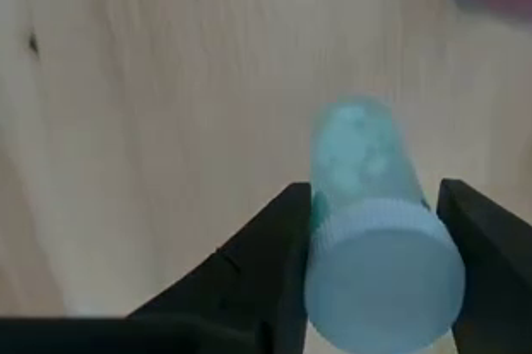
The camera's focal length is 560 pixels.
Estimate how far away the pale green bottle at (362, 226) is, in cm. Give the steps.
Physical size ≈ 2.2 cm
Opposite edges: (311, 224), (446, 231)
Size in the image = sqrt((446 - 311)^2 + (231 - 224)^2) = 135 px
Distance = focal length * physical size / size in the image = 560 * 2.2 / 135 = 9.1 cm
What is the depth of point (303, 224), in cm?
8.9
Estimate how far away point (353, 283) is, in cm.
8.6
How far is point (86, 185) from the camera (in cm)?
20.9
